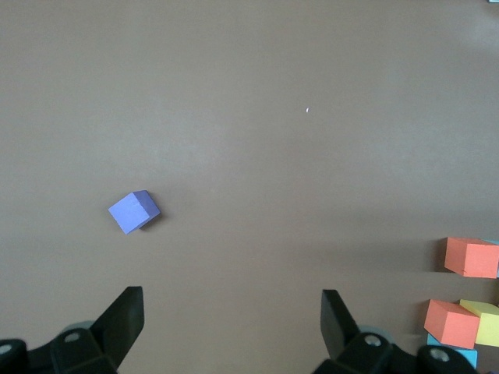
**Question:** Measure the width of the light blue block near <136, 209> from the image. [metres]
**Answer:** 0.078

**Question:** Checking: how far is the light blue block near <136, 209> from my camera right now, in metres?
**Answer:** 0.572

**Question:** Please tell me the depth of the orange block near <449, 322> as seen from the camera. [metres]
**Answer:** 0.553

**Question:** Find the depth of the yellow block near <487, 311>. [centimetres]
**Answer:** 56.7

